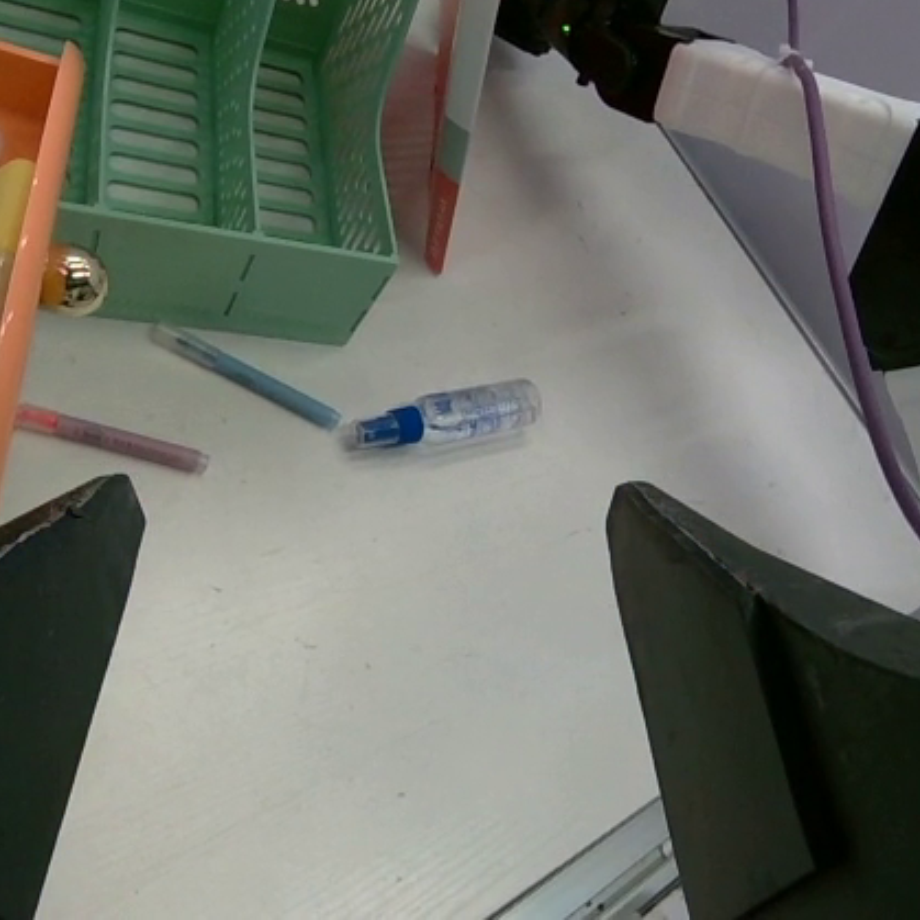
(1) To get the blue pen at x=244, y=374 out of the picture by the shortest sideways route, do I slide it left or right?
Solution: Left
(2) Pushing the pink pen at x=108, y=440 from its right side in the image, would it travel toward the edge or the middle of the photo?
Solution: The edge
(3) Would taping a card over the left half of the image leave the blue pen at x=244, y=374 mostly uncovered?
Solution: No
